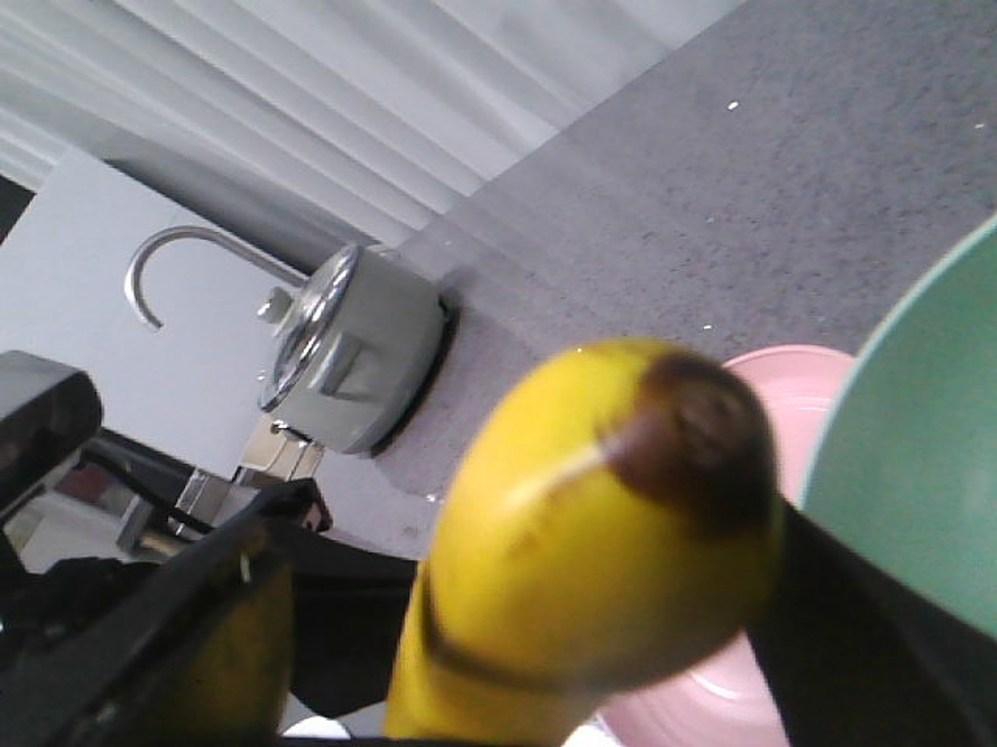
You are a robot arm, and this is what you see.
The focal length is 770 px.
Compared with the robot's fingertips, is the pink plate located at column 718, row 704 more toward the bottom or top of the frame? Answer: bottom
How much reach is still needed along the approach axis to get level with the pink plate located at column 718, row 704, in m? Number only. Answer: 0.159
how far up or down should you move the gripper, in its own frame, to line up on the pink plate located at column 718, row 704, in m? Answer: down: 0.184
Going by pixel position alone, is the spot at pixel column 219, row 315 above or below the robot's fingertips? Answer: above
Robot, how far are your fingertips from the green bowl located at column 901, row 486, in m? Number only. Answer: 0.161
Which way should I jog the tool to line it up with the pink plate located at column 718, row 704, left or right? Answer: right
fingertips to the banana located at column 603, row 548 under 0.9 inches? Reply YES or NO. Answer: NO
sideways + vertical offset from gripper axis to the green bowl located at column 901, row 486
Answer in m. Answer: right: 0.116, then down: 0.045
